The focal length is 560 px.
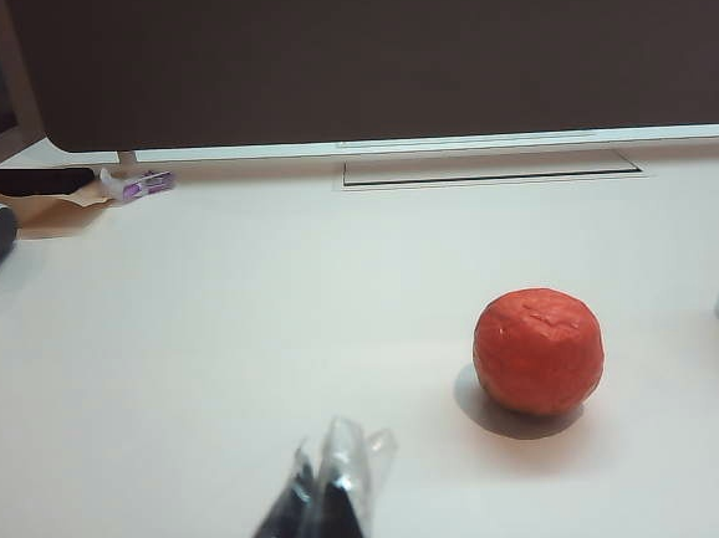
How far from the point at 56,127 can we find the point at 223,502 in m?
0.703

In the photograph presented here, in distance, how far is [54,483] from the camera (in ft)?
1.030

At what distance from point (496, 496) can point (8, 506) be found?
254 mm

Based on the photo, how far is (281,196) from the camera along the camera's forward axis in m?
0.690

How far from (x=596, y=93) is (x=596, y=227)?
0.305m

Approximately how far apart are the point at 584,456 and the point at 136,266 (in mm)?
422

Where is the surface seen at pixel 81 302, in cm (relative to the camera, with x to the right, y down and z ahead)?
(-23.6, 2.8, 48.7)

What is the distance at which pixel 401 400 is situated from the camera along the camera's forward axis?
356mm

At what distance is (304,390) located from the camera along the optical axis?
370 millimetres

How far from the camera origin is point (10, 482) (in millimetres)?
316

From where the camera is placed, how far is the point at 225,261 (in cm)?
54.2

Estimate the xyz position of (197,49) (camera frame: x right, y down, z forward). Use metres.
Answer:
(-0.213, -0.290, 0.747)

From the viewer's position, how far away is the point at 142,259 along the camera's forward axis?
1.826 ft

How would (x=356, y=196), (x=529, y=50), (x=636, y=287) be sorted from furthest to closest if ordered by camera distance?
1. (x=529, y=50)
2. (x=356, y=196)
3. (x=636, y=287)

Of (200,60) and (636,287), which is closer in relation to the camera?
(636,287)

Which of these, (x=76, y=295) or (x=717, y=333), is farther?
(x=76, y=295)

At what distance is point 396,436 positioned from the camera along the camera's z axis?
1.081ft

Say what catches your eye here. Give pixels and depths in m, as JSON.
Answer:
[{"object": "orange", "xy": [538, 351], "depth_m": 0.298}]
